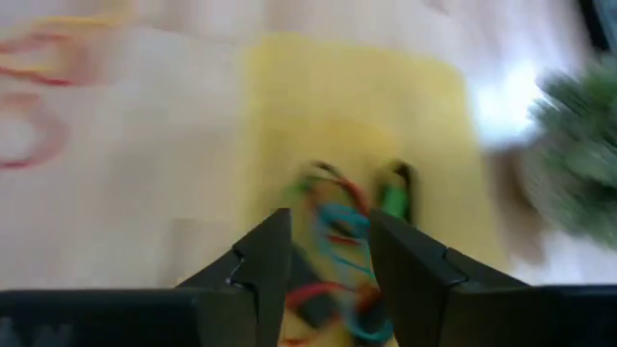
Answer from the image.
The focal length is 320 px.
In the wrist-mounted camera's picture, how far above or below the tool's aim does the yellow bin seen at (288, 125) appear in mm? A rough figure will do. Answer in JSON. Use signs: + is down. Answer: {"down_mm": -9}
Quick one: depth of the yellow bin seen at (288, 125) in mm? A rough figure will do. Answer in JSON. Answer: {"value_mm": 218}
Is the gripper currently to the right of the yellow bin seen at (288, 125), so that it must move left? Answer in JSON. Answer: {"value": true}
